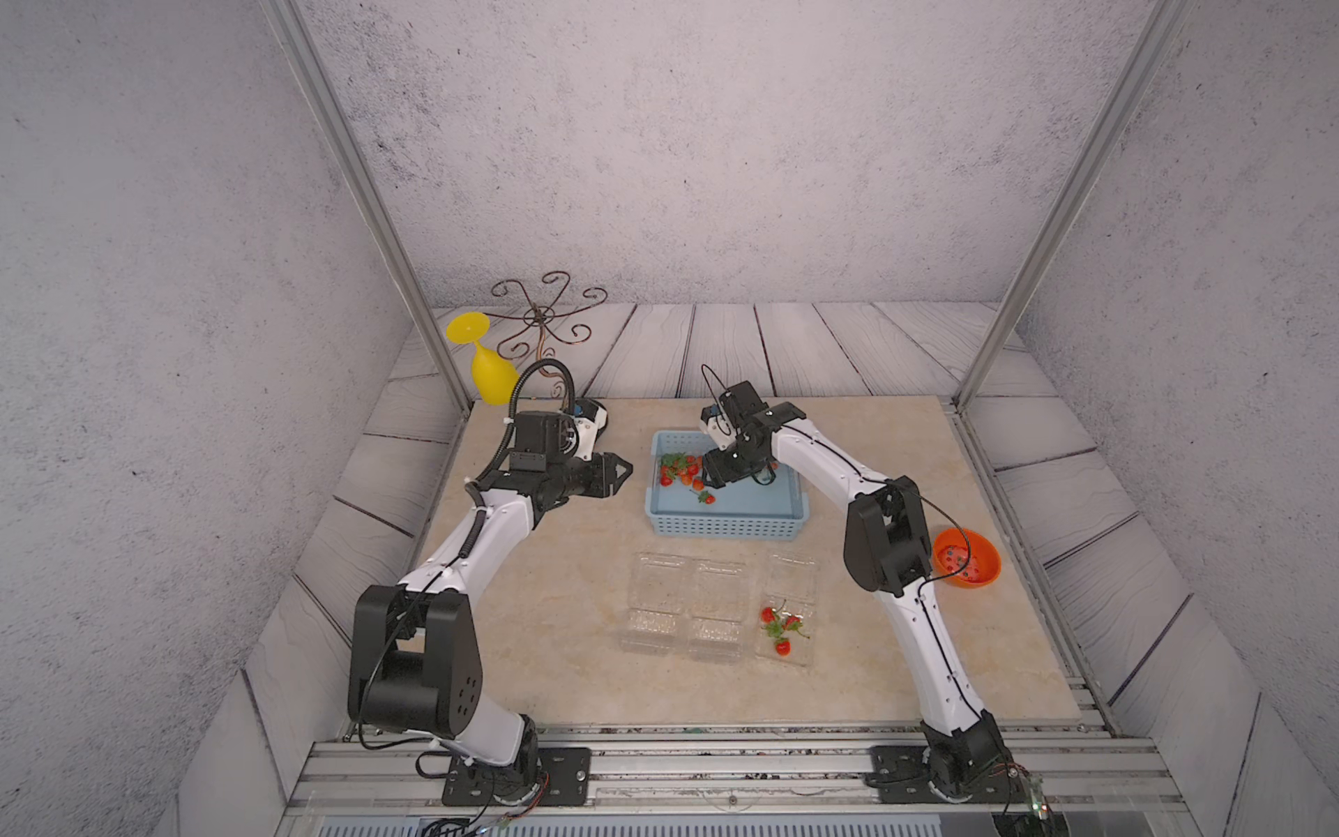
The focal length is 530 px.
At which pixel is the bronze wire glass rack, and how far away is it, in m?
(542, 317), 0.939 m
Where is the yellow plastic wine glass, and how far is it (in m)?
(489, 372), 0.954 m
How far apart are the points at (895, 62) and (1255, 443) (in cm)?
68.2
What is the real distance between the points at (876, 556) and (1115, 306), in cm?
60.2
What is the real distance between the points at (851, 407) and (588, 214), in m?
0.714
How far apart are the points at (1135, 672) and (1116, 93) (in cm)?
87.1
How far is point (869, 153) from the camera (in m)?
0.866
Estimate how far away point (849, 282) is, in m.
1.045
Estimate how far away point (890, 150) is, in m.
0.861
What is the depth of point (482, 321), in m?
0.912
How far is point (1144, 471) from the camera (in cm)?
78.3
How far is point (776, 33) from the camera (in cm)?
74.6
